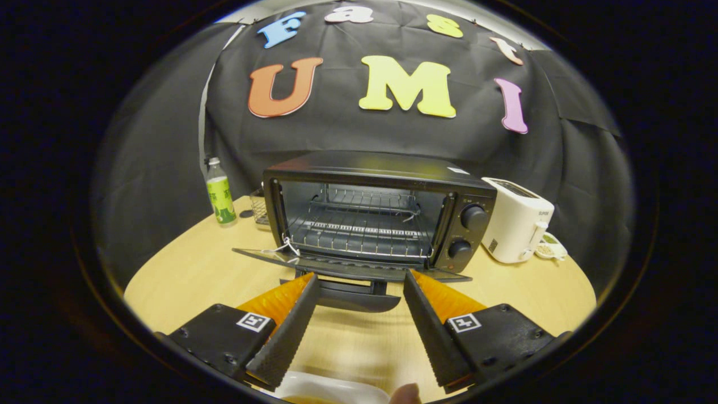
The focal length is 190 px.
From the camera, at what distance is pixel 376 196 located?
0.448 metres

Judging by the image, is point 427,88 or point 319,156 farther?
point 427,88

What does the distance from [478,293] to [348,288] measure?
0.234m

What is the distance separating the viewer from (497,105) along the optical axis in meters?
0.470

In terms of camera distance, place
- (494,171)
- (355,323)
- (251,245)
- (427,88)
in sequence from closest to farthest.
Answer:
(355,323) < (251,245) < (427,88) < (494,171)

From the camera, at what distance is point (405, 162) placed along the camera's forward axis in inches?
12.07

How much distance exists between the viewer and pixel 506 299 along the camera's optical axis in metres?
0.188

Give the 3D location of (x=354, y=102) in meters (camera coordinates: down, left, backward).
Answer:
(-0.372, 0.018, -0.528)

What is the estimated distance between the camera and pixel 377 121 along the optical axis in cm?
53.9

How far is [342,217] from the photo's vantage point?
406mm

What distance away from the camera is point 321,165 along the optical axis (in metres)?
0.255

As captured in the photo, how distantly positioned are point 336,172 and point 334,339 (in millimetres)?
241

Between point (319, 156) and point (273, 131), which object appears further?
point (273, 131)

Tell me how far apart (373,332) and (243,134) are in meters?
0.780

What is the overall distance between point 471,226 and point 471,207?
0.086 ft

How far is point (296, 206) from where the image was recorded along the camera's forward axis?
329 millimetres

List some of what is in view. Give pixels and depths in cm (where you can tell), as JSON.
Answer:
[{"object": "wooden worktop", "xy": [196, 270]}, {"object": "white string", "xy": [293, 253]}, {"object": "small cup", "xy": [549, 247]}, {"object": "white pop-up toaster", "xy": [516, 225], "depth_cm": 24.6}, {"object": "green-labelled bottle", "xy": [219, 193], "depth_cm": 37.1}, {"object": "white plate", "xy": [331, 389]}]

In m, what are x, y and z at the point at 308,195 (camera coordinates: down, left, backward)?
(-0.016, 0.105, -0.376)
